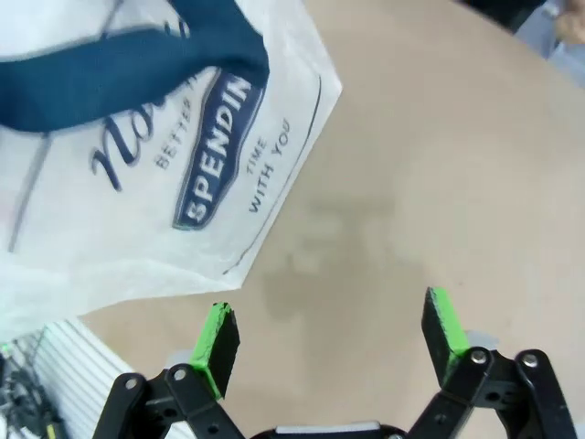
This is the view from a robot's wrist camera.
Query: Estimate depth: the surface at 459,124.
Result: 318 millimetres
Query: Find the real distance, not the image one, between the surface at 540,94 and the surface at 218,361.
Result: 434 millimetres
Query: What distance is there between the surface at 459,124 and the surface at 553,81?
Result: 168 millimetres
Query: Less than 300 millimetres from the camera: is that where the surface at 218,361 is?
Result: yep
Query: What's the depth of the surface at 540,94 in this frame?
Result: 296 millimetres
